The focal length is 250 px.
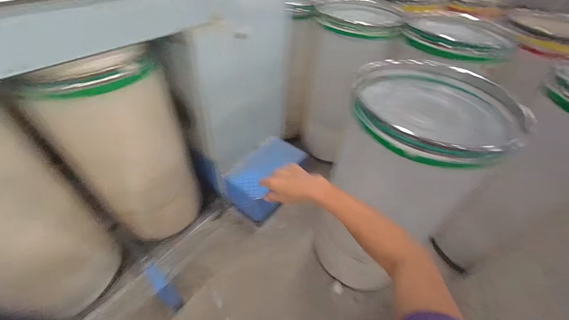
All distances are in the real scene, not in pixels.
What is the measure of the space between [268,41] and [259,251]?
4.020 feet

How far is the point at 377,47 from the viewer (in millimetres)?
1508

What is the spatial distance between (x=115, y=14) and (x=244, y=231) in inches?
47.74

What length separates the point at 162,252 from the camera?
1470 mm

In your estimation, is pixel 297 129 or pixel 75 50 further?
pixel 297 129

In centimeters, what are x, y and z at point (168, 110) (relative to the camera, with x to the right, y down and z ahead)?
(-59.3, -25.7, 125.7)

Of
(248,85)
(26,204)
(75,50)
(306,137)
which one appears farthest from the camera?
(306,137)

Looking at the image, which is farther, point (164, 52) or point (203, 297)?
point (203, 297)

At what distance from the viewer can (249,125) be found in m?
1.52

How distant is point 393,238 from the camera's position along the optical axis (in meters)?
0.38

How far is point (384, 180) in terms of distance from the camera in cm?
96.8

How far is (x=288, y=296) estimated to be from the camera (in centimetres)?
130.6

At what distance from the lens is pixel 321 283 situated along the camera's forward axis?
4.369 feet

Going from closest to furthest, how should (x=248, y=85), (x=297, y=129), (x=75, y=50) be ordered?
(x=75, y=50), (x=248, y=85), (x=297, y=129)

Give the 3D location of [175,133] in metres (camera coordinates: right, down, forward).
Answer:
(-0.590, -0.145, 1.325)

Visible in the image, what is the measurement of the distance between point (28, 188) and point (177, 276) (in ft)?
2.57

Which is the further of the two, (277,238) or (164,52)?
(277,238)

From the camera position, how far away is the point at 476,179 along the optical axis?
561 mm

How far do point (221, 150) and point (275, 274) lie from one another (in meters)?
0.79

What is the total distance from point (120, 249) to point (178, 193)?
0.42 m

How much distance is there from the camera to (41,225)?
1062mm

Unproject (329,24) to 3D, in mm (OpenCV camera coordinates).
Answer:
(302, -915, 1651)

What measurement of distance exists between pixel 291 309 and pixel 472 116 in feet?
3.87
